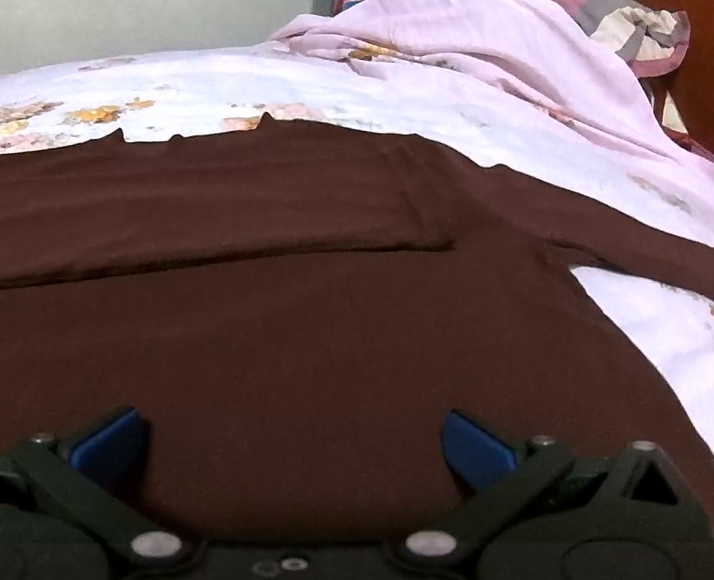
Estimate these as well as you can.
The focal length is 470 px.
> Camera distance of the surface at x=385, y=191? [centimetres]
29.4
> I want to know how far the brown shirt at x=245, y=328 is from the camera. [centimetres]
17.2
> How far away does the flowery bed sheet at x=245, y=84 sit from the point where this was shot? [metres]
0.560
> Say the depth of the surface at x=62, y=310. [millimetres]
165
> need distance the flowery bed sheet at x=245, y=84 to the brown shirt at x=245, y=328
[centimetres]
49.4
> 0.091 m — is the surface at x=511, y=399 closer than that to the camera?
No
